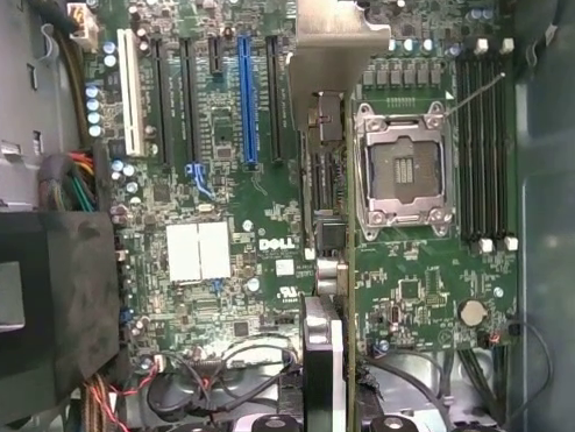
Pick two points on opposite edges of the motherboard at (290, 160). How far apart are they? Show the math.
Actual span ≈ 30.3 cm
Edges: (110, 169), (514, 151)
Apparent span = √((514 - 110)² + (169 - 151)²) = 404 px
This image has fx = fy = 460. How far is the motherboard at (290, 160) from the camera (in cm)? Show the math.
Distance = focal length · actual span / apparent span = 460 · 30.3 / 404 = 34.5 cm
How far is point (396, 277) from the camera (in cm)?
35.7
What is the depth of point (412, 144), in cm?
34.7
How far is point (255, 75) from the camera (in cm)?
33.5
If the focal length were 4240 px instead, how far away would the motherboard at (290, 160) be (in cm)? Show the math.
Distance = focal length · actual span / apparent span = 4240 · 30.3 / 404 = 318.0 cm
